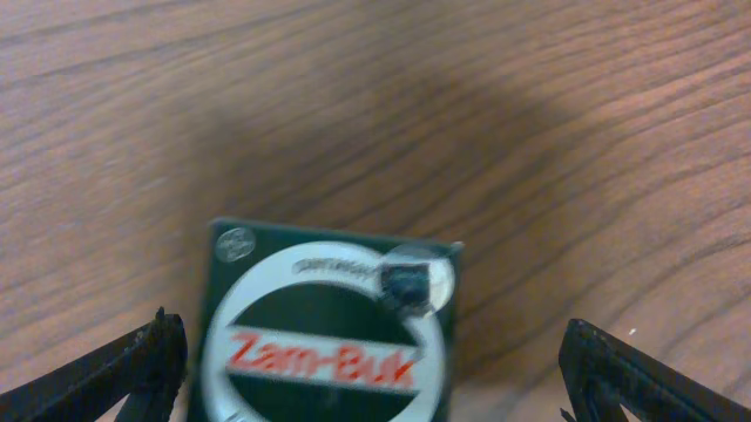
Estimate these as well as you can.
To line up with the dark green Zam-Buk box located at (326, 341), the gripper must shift left.
